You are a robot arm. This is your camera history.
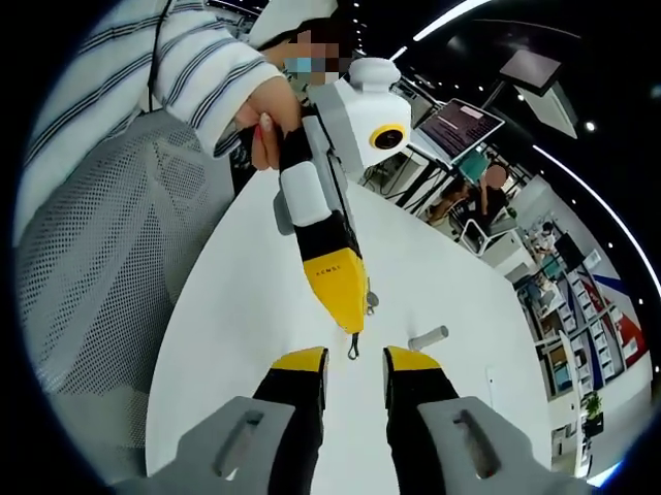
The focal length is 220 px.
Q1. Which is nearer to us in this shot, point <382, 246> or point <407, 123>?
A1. point <407, 123>

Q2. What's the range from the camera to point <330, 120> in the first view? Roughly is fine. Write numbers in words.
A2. eleven centimetres

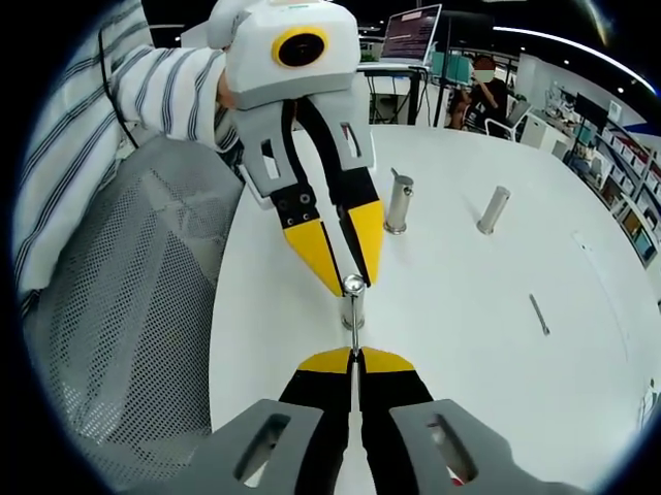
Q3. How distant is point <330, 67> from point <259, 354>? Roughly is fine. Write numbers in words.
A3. twenty-one centimetres

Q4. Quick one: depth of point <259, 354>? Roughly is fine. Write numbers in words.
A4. sixteen centimetres

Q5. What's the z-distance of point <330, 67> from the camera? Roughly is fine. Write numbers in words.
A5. nine centimetres

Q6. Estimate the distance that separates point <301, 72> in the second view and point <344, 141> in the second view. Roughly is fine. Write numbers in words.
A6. five centimetres

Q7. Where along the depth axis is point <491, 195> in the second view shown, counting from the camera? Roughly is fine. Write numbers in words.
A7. thirty centimetres

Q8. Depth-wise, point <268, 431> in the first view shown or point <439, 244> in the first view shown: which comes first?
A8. point <268, 431> in the first view shown

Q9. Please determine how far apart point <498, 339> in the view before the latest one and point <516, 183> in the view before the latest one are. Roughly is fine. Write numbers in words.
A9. six hundred twenty centimetres

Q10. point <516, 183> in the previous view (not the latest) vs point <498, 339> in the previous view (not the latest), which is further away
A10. point <516, 183> in the previous view (not the latest)

